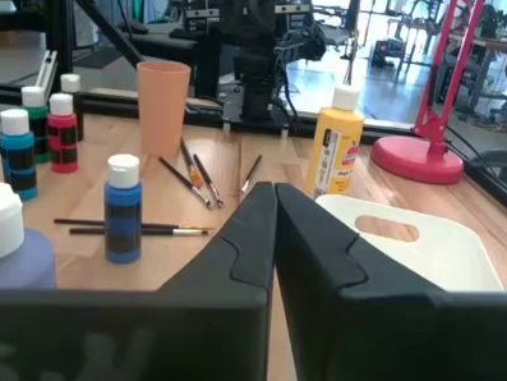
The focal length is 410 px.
Consider the green bottle seen at [33, 93]. Is the white cap seen at [124, 164] to its right or its left in the image? Return JSON. Answer: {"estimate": "right"}
Tell me whether the white-capped blue bottle seen at [121, 191] needs to go down or up in the image to reach the green bottle seen at [33, 93]. Return JSON. Answer: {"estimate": "up"}
In the image, does the yellow bottle seen at [340, 123] appear up or down from the white-capped blue bottle seen at [121, 191]? Return JSON. Answer: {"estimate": "up"}
If the robot picked up the white-capped blue bottle seen at [121, 191], which horizontal direction would it need to carry it to reach the yellow bottle seen at [340, 123]? Return JSON. Answer: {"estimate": "right"}
Judging by the image, which way, down or up, should the white cap seen at [124, 164] go to reach the green bottle seen at [33, 93]? Return JSON. Answer: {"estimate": "up"}
Is the white-capped blue bottle seen at [121, 191] over 57 millimetres across? Return JSON. Answer: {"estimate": false}
Okay, so there's the white cap seen at [124, 164]. Is the green bottle seen at [33, 93] farther from the camera than that, or closer? Return JSON. Answer: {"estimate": "farther"}
